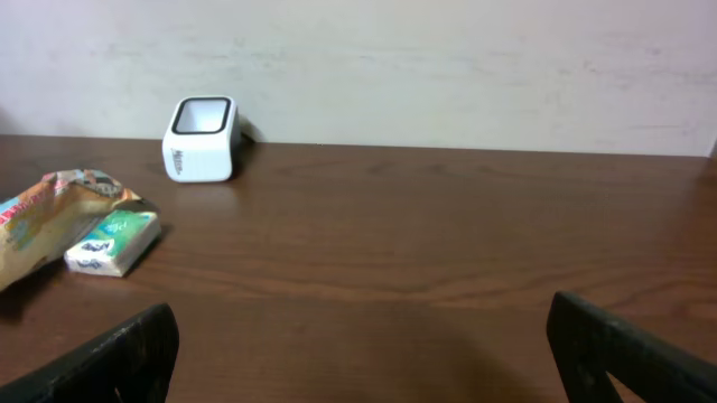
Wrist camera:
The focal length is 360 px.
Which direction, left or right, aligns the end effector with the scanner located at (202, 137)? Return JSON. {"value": "left"}
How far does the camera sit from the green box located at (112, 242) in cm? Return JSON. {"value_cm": 33.8}
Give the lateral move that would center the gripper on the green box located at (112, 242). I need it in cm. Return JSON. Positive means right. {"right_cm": -22.9}
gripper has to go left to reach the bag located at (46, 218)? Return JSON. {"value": true}
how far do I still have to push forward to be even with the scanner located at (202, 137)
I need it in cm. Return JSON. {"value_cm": 38.7}
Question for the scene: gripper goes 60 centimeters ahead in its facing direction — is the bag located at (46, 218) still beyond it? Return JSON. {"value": false}
